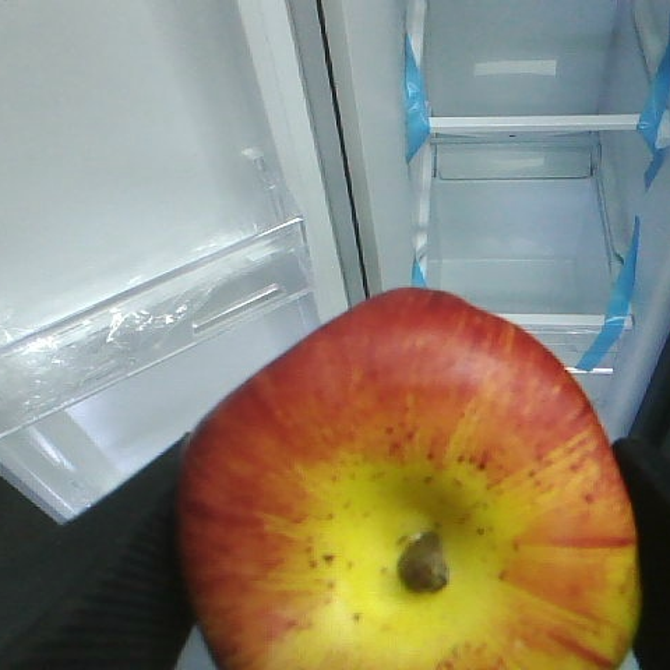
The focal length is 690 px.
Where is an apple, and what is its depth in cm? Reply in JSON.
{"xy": [402, 501], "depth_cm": 9.1}
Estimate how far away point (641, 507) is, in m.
0.103
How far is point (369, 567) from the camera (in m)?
0.089
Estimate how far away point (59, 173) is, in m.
0.467
